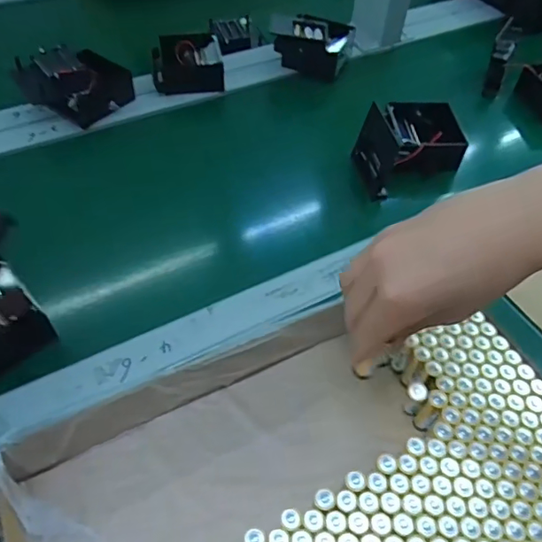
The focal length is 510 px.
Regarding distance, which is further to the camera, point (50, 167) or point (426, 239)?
point (50, 167)

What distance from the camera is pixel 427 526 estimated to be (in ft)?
1.05

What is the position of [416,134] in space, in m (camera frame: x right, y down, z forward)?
(0.177, -0.166, 0.622)

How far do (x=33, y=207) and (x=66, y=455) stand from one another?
385 millimetres

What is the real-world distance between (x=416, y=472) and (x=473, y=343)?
4.61 inches

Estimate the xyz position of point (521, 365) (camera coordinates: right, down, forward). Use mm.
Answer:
(192, 72, 393)

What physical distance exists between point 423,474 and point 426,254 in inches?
6.06

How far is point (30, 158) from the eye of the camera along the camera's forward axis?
63.0cm

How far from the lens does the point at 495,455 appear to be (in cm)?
34.9

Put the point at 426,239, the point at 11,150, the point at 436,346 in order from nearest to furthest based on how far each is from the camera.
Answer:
1. the point at 426,239
2. the point at 436,346
3. the point at 11,150

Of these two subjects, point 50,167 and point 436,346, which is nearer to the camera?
point 436,346

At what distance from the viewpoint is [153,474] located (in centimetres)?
37.6

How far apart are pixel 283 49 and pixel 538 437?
58.9 centimetres

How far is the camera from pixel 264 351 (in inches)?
15.85

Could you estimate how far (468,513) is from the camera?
327 millimetres

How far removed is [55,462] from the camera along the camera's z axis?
1.226 feet

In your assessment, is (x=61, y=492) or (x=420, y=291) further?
(x=61, y=492)

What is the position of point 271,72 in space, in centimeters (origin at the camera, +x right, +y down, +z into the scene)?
(0.1, -28.5, 73.4)

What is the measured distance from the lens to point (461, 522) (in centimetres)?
32.2

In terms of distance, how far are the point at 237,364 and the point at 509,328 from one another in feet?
0.85

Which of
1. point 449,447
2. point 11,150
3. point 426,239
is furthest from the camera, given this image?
point 11,150

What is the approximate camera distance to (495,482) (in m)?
0.34

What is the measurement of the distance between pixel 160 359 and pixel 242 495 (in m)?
0.14
